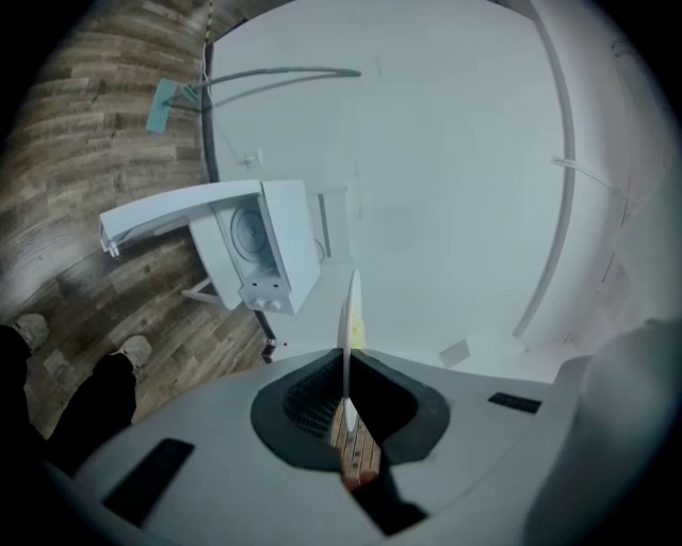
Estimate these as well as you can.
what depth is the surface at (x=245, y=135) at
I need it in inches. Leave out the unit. 23.6
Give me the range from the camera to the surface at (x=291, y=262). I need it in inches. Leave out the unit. 21.1
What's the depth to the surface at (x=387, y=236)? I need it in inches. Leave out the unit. 28.8
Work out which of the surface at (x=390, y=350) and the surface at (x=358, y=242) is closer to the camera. surface at (x=358, y=242)
